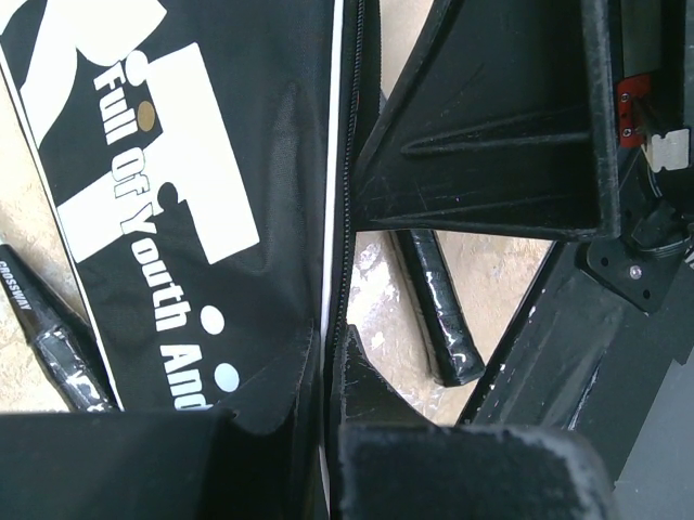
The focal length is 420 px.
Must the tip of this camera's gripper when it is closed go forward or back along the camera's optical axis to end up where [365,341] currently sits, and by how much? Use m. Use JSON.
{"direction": "forward", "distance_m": 0.104}

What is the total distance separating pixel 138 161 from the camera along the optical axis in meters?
0.172

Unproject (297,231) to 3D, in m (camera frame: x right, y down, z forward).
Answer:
(-0.019, -0.011, 0.145)

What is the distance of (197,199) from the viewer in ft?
0.531

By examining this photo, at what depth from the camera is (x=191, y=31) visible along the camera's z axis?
0.159 m

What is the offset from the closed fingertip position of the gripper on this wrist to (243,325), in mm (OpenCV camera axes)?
(-34, -1, 14)

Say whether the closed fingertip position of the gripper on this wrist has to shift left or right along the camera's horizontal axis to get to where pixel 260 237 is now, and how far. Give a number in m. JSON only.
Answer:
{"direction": "left", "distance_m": 0.025}

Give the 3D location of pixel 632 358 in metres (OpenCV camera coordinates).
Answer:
(0.192, 0.065, 0.287)

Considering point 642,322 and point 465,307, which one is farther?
point 642,322

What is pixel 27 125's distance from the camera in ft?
0.646

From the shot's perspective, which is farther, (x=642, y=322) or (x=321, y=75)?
(x=642, y=322)

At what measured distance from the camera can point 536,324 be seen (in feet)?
0.908

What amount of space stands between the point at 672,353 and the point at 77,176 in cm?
38.0

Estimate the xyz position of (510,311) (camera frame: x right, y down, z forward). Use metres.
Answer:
(0.102, 0.031, 0.277)

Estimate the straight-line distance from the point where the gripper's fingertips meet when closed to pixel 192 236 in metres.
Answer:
0.067

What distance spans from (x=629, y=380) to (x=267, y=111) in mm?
291

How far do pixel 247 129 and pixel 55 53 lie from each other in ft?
0.357

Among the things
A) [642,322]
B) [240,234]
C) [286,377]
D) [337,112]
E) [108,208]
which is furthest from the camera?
[642,322]

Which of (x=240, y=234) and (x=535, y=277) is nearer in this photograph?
(x=240, y=234)

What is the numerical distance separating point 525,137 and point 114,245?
0.168 m

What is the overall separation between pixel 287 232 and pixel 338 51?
6.1 centimetres

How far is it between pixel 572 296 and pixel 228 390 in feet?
0.755

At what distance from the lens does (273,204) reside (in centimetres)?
14.8

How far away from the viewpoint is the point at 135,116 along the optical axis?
17.1cm

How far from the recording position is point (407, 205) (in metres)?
0.125

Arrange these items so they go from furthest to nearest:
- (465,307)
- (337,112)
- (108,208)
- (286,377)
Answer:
(465,307) → (108,208) → (337,112) → (286,377)

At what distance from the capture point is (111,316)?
189 mm
